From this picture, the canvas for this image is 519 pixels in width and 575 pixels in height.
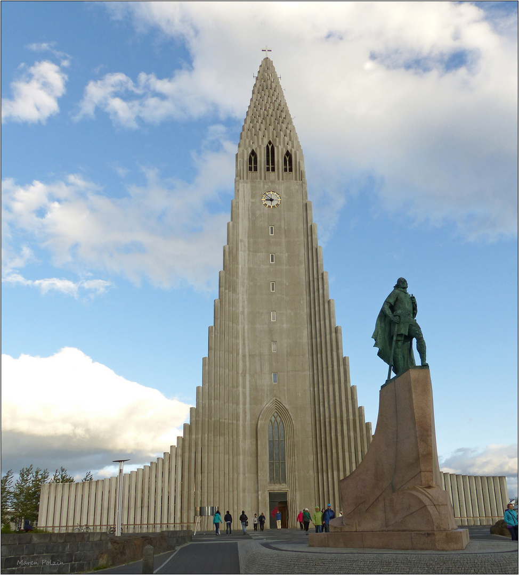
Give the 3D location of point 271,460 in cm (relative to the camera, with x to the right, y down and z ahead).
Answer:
(81, 1166, 3625)

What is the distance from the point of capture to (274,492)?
35.5 meters

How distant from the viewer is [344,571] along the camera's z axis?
8.85m

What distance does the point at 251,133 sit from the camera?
45312 mm

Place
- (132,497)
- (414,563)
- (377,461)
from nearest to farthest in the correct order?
1. (414,563)
2. (377,461)
3. (132,497)

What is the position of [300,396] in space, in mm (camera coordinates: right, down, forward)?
(2837, 7584, 37406)

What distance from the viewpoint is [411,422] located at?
39.9 ft

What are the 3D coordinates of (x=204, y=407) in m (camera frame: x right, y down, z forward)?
(-3.66, 8.01, 35.97)

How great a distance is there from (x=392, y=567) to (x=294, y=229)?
113 ft

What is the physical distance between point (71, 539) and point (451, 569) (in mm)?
7524

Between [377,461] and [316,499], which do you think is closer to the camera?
[377,461]

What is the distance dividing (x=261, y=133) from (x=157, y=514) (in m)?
30.2

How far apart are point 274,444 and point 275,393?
3.41m

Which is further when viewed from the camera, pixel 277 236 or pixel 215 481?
pixel 277 236

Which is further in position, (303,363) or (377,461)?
(303,363)

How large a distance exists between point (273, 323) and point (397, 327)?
83.1 feet

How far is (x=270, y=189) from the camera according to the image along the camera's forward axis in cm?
4306

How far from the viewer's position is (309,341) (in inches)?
1523

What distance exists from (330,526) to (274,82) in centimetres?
4284

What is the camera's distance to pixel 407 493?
37.3 ft

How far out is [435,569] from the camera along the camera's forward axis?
27.2 ft

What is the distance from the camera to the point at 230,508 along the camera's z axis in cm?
3444

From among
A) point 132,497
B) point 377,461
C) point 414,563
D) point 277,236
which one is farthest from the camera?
point 277,236
